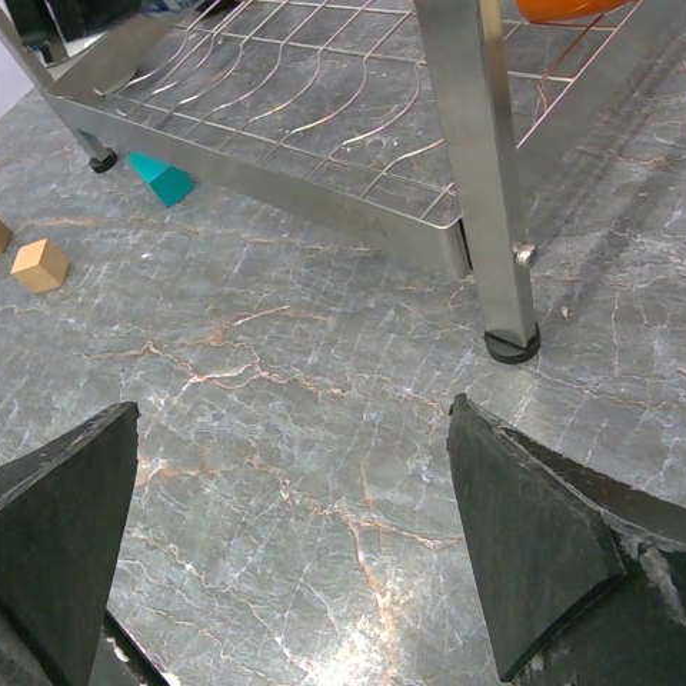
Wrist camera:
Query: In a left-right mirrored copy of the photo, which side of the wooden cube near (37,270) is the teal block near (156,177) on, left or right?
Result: Left
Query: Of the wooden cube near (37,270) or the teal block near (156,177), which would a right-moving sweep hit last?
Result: The teal block
